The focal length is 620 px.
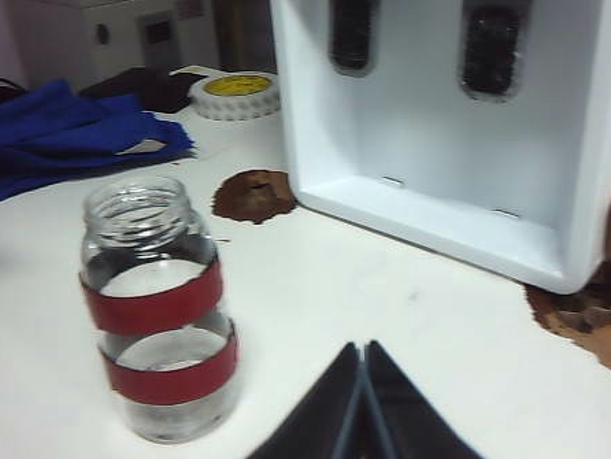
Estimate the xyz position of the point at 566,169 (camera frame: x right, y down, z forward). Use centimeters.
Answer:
(17.0, -3.9, 39.4)

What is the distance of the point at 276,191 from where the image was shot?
572mm

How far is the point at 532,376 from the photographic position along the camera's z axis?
1.153 feet

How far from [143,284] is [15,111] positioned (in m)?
0.533

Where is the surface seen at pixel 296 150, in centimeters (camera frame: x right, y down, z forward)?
(-0.7, -6.5, 50.9)

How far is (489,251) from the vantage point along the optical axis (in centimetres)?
42.9

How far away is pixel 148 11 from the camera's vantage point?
1.850m

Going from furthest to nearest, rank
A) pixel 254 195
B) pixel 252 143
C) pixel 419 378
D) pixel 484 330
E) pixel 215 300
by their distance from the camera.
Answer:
pixel 252 143 > pixel 254 195 > pixel 484 330 > pixel 419 378 > pixel 215 300

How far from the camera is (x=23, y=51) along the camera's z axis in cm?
204.8

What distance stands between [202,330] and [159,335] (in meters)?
0.020

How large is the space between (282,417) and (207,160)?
358mm

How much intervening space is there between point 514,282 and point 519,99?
12.5 centimetres

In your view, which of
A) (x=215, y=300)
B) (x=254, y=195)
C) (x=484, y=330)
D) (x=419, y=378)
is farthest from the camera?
(x=254, y=195)

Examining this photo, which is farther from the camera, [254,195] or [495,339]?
[254,195]

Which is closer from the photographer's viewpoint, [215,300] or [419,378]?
[215,300]

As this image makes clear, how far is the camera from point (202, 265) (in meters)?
0.299

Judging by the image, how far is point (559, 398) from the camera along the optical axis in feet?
1.103

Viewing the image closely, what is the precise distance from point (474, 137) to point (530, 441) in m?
0.217

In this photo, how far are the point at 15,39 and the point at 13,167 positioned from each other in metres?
1.678

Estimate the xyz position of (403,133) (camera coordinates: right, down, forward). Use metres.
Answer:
(0.077, -0.076, 0.484)

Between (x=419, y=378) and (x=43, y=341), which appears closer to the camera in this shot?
(x=419, y=378)

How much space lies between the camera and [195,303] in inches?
11.69

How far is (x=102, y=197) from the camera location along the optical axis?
29.6 cm
